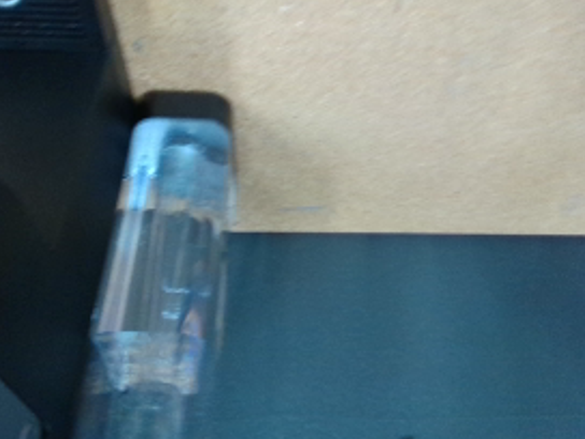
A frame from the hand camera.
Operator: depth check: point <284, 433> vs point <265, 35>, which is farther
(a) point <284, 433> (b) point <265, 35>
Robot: (a) point <284, 433>
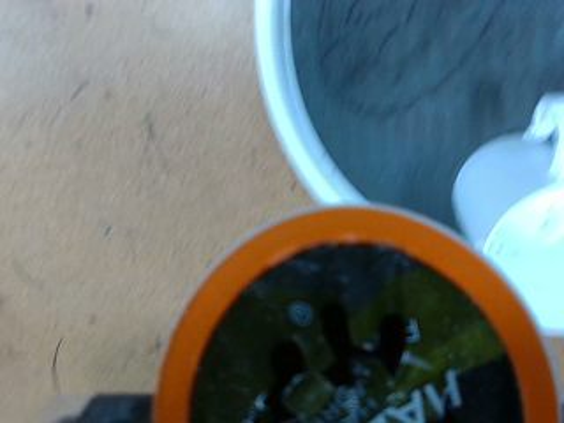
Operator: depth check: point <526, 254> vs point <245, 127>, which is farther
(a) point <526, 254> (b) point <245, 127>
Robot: (b) point <245, 127>
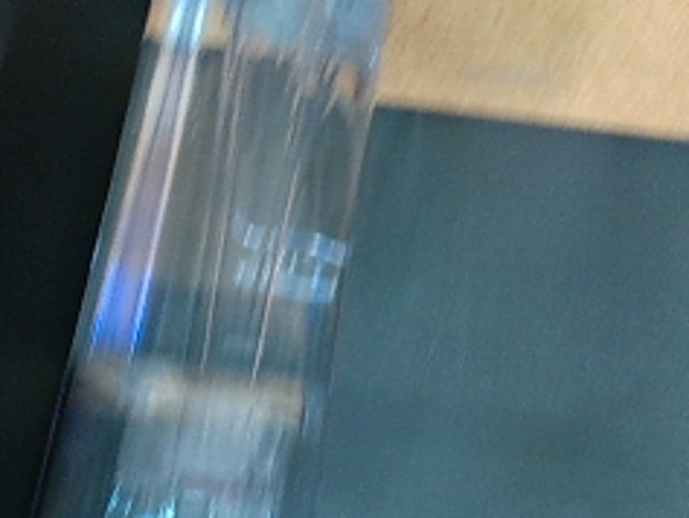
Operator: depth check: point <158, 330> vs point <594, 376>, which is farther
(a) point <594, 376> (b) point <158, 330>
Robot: (a) point <594, 376>
